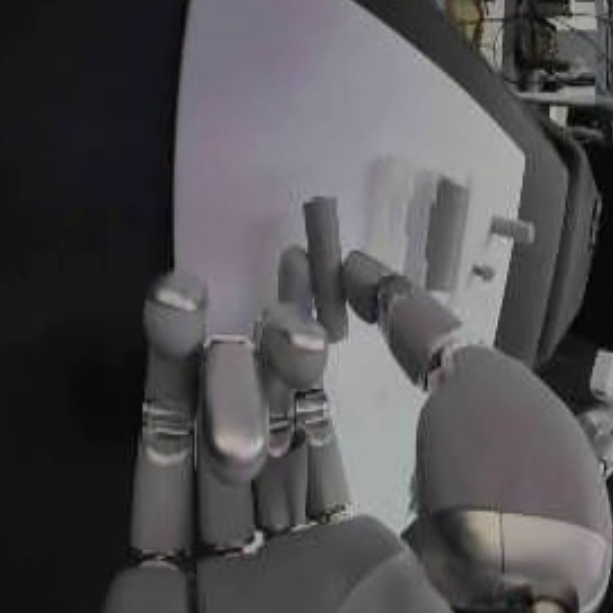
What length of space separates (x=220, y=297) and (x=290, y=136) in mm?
67

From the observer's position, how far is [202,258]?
4.98 inches

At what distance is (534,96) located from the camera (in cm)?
81.2

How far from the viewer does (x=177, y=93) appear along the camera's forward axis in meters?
0.11

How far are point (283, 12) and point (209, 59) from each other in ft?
0.14

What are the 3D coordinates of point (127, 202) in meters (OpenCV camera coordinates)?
(-0.070, -0.033, 0.107)

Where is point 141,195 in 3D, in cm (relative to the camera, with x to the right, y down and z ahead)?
(-6.5, -3.5, 11.0)

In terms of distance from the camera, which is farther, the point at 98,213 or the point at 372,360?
the point at 372,360

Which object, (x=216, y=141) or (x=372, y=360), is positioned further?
(x=372, y=360)

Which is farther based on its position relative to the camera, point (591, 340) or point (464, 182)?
point (591, 340)

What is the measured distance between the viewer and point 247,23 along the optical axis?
11.2cm

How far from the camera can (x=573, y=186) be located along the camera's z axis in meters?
0.71

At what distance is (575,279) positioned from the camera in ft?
3.33

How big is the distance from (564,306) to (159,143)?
49.96 inches

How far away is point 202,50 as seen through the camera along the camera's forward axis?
0.346ft

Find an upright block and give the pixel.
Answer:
(324, 265)

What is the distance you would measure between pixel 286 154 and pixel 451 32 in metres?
0.17

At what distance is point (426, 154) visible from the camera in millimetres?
191
